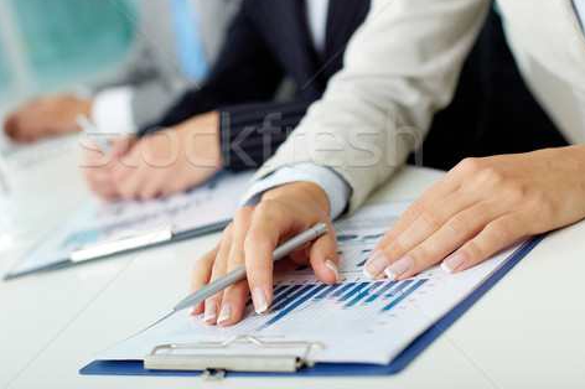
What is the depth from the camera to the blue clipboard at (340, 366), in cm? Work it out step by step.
Opposite edges: (81, 372), (537, 246)
True size across the view ≈ 29.3 cm
Size in pixels = √((537 - 81)² + (372 - 246)²) = 473 px
Focal length ≈ 740 px
Distance = focal length · true size / size in pixels = 740 · 29.3 / 473 = 45.8 cm
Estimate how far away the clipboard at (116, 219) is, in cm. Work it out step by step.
Opposite edges: (4, 278), (254, 171)
True size across the view ≈ 31.8 cm
Size in pixels = √((254 - 4)² + (278 - 171)²) = 272 px
Distance = focal length · true size / size in pixels = 740 · 31.8 / 272 = 86.5 cm
